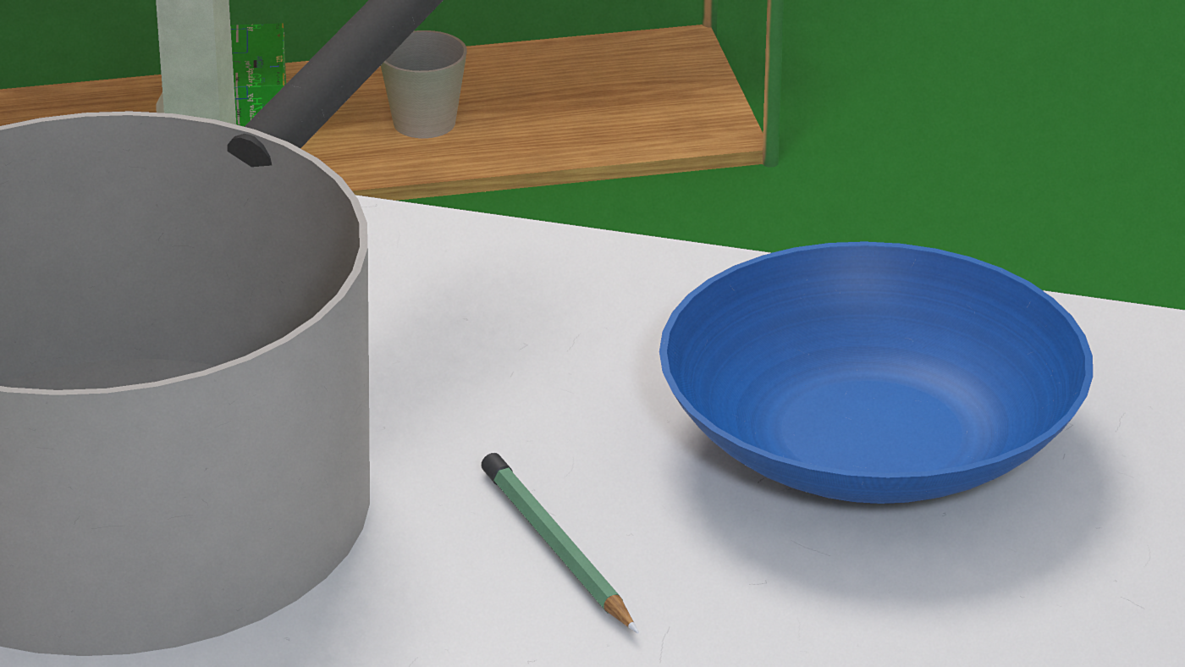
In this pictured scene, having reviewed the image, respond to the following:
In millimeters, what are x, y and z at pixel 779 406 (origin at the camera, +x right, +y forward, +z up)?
(74, 1412, -29)

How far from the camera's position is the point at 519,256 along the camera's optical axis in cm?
151.6

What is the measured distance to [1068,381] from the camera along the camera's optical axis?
138.1cm

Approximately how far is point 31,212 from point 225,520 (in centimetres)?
19.5

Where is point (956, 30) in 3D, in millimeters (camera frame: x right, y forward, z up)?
(373, 3646, 311)

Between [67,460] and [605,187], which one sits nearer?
[67,460]

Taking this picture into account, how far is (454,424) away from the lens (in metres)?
1.409

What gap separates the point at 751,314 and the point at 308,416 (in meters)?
0.232

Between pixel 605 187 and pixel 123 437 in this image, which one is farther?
pixel 605 187

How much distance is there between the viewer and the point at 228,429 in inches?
49.09

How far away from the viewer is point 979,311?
4.701 feet

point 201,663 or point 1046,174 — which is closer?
point 201,663

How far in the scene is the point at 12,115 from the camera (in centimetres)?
346.1

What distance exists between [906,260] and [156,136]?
1.007 ft

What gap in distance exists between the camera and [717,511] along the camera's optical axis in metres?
1.359

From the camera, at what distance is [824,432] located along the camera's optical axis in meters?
1.397

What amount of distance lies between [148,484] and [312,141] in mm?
2189

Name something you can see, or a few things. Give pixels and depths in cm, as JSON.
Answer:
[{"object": "pencil", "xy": [556, 538], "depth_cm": 133.0}]
